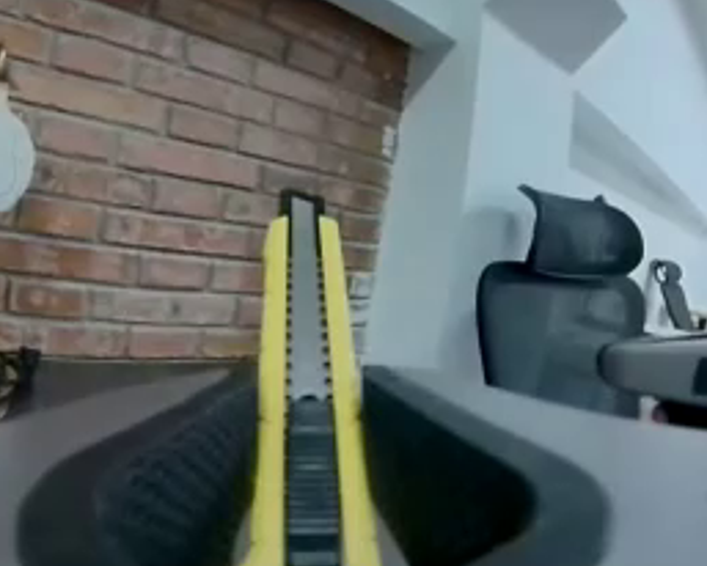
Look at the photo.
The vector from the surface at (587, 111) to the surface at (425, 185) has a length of 753mm.
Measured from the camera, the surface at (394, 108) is 820mm away.
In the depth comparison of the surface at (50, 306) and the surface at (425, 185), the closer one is the surface at (50, 306).
